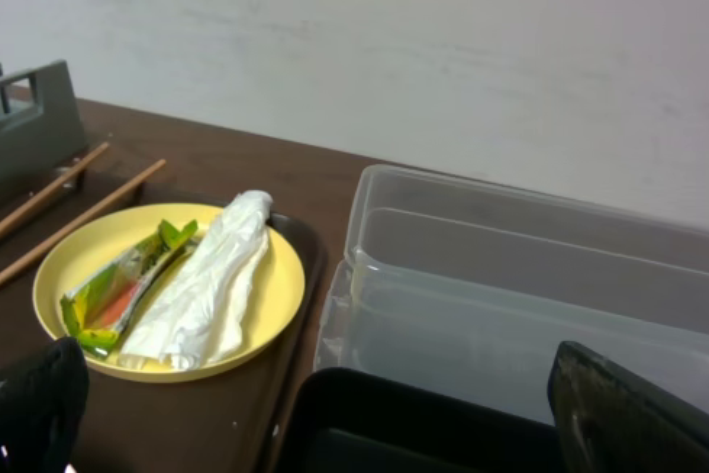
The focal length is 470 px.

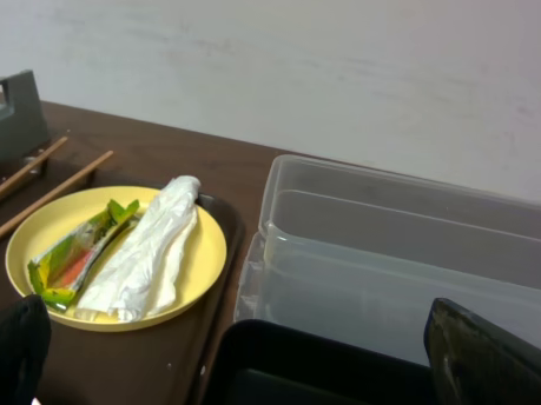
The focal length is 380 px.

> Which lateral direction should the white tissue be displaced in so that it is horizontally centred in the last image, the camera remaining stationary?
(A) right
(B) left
(A) right
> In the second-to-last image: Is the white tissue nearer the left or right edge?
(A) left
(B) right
(A) left
